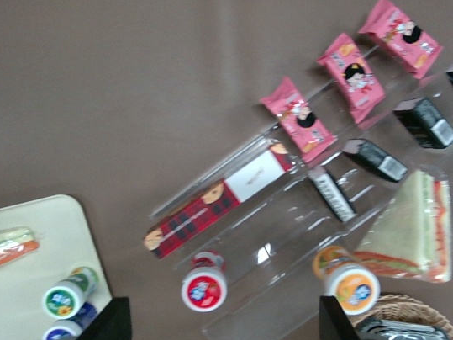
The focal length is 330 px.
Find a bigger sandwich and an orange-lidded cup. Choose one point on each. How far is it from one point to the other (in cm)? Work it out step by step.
Bigger sandwich: pixel (413, 225), depth ≈ 36.0 cm
Orange-lidded cup: pixel (351, 287), depth ≈ 35.2 cm
Gap in the image plane ≈ 9.7 cm
Depth gap = 36.0 − 35.2 = 0.8 cm
Total distance = √(gap in the image plane² + depth gap²) = √(9.7² + 0.8²) = 9.7 cm
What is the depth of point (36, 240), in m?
0.555
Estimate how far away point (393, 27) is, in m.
0.472
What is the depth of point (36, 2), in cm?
50.0
